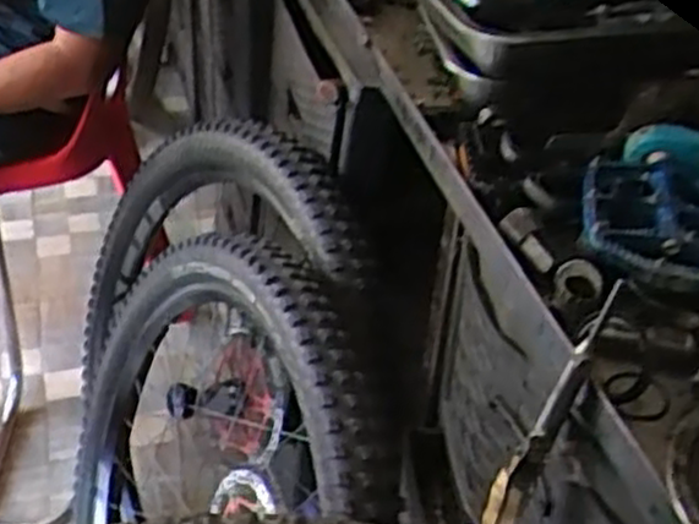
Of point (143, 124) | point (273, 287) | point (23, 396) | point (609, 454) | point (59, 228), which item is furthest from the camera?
point (143, 124)

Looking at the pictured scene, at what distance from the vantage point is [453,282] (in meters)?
0.763

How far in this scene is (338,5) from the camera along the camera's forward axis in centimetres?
85.7

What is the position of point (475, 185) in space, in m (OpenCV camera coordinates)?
(0.085, -0.052, 0.642)

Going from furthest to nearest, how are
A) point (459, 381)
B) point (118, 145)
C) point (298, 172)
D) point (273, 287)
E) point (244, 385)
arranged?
point (118, 145) → point (244, 385) → point (298, 172) → point (273, 287) → point (459, 381)

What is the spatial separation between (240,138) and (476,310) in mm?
488

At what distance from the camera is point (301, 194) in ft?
3.286

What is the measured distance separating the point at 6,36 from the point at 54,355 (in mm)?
669

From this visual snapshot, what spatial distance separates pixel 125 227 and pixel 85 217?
655 mm

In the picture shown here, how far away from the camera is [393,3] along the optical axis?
920 mm

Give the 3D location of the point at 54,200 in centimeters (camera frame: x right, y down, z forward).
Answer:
(-63.5, -13.3, 203.9)

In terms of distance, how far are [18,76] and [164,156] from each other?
9.21 inches

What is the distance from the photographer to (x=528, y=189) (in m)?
0.623

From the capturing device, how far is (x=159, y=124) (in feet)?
7.624

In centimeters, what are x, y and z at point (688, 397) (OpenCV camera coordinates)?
(18.3, 7.3, 51.6)

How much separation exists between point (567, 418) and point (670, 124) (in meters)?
0.212

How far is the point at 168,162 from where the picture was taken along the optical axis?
1244mm

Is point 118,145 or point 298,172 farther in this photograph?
point 118,145

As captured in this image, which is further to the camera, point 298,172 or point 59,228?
point 59,228

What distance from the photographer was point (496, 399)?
2.214 ft

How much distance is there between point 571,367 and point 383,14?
506mm

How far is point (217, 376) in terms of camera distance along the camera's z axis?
128.0 centimetres

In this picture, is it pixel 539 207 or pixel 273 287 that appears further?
pixel 273 287
